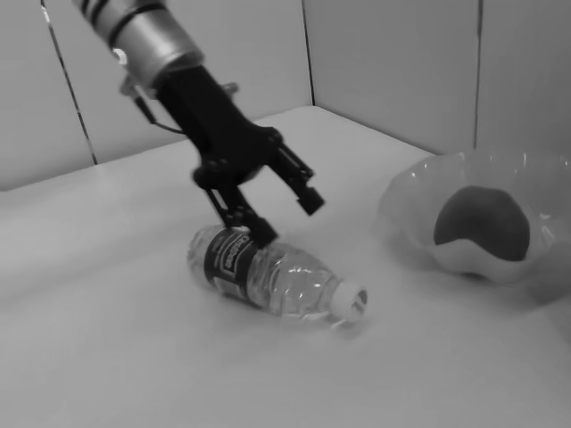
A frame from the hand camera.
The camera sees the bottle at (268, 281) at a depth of 46.0 cm.
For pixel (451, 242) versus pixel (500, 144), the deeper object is pixel (500, 144).
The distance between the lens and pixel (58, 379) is 45.2 cm.
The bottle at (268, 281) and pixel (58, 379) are 19.1 cm apart.
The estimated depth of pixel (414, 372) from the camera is 41.1 cm.
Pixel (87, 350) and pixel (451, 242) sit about 32.8 cm from each other.
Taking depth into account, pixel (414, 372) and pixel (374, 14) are 54.0 cm apart.
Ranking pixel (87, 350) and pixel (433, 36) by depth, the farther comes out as pixel (433, 36).
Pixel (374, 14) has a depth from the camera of 76.9 cm.
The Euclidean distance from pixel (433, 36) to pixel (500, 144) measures 16.2 cm.
